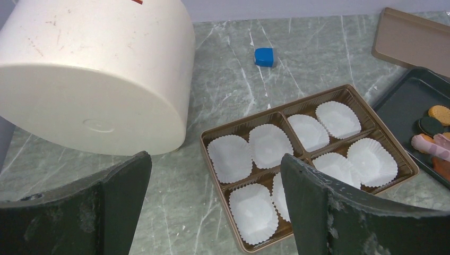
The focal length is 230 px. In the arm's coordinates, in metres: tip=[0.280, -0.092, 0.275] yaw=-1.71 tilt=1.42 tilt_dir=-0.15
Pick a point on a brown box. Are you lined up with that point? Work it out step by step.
Brown box: pixel (343, 94)
Where the gripper would land if lowered straight down: (209, 219)
Error right in the image ~ 0.259 m
Error up in the image ~ 0.236 m
Image right, in the arm's axes = (cos(yaw), sin(yaw)) = (cos(-1.71), sin(-1.71)) = (-0.139, -0.990)
Image up, in the arm's axes = (-sin(yaw), cos(yaw)) = (0.990, -0.139)
Move = error right * image right + error up * image up = 0.259 * (-0.139, -0.990) + 0.236 * (0.990, -0.139) = (0.198, -0.289) m
New position = tip + move = (0.280, -0.092) + (0.198, -0.289) = (0.478, -0.381) m
Length of the move = sqrt(0.198**2 + (-0.289)**2) = 0.350 m
Lined up (within 0.02 m)? 0.350 >= 0.02, so no
